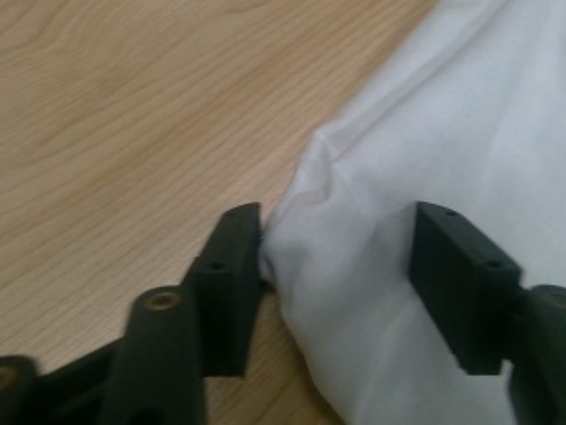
Along the viewing direction, how far away is pixel (x=319, y=337)?
1: 8.7 cm 2: 16.8 cm 3: 4.5 cm 4: 2.3 cm
Answer: 1
Which one is deeper in the image, pixel (x=466, y=330) or pixel (x=198, y=98)?
1: pixel (x=198, y=98) 2: pixel (x=466, y=330)
Answer: 1
Is it more than 7 cm from the camera to pixel (x=381, y=154)?
1: Yes 2: No
Answer: 1
Any idea how far pixel (x=181, y=27) is from pixel (x=29, y=163)?
1: 6.6 cm 2: 3.1 cm
Answer: 1
